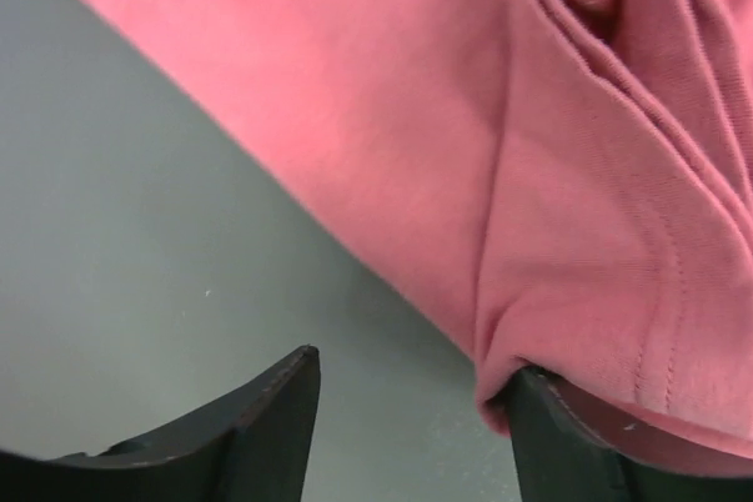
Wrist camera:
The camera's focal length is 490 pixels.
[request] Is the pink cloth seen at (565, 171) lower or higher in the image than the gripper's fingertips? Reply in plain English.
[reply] In the image, the pink cloth seen at (565, 171) appears higher than the gripper's fingertips.
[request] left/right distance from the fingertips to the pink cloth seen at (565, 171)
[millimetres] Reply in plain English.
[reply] Measured left/right from the fingertips, the pink cloth seen at (565, 171) sits 42 millimetres to the right.
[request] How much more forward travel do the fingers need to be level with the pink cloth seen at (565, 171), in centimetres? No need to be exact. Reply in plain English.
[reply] In the pointing direction, the distance still to close between the jaws and the pink cloth seen at (565, 171) is 3 centimetres.
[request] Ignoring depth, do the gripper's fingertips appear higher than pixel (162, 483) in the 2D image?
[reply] Yes.
